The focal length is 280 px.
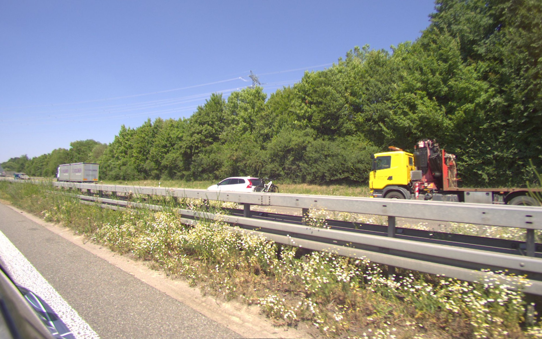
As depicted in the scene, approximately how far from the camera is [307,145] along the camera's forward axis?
30.3 m

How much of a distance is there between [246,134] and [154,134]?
27848 millimetres

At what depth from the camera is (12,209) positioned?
42.9 ft

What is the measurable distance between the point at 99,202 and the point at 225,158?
28.6m

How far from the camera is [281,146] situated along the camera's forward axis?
3239 centimetres

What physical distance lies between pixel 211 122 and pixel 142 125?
24644mm

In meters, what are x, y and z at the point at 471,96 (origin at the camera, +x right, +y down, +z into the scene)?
(14.61, -5.02, 20.08)

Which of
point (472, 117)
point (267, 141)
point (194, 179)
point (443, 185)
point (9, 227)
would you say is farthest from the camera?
point (194, 179)

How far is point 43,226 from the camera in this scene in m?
8.45

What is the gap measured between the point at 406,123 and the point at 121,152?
63328 mm

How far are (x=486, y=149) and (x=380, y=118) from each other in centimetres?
1944

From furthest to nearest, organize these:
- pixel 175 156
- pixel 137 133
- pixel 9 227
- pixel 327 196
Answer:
pixel 137 133 → pixel 175 156 → pixel 9 227 → pixel 327 196

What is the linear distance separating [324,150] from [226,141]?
27640mm

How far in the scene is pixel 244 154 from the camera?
1454 inches

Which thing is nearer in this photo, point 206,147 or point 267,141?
point 267,141

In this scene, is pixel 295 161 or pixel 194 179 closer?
pixel 295 161

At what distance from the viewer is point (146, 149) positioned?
5856 cm

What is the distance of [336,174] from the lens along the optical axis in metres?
28.4

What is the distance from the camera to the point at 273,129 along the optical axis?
37.5m

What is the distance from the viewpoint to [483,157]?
39.9 ft

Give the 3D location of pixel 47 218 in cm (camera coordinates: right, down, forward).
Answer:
(-752, 165, 965)

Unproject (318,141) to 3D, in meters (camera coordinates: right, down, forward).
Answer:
(5.60, -2.87, 30.52)

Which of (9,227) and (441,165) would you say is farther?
(441,165)
